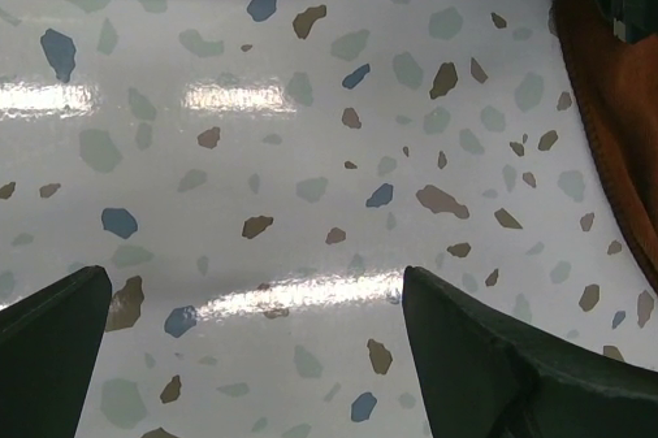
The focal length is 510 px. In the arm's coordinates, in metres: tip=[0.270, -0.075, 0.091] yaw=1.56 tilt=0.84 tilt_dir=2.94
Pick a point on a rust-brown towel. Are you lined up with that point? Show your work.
Rust-brown towel: at (630, 86)
Where the gripper would land if lowered straight down: (223, 244)
Gap right in the image ≈ 0.211 m
Gap up in the image ≈ 0.079 m
Image right, in the arm's axes = (cos(yaw), sin(yaw)) = (cos(1.56), sin(1.56)) = (0.011, 1.000)
Image up, in the arm's axes = (-sin(yaw), cos(yaw)) = (-1.000, 0.011)
Move = gap right × image right + gap up × image up = 0.211 × (0.011, 1.000) + 0.079 × (-1.000, 0.011) = (-0.077, 0.212) m
New position = tip + move = (0.270, -0.075) + (-0.077, 0.212) = (0.193, 0.137) m
Distance to move = √((-0.077)² + 0.212²) = 0.226 m
Lined up (within 0.02 m)? 0.226 ≥ 0.02, so no
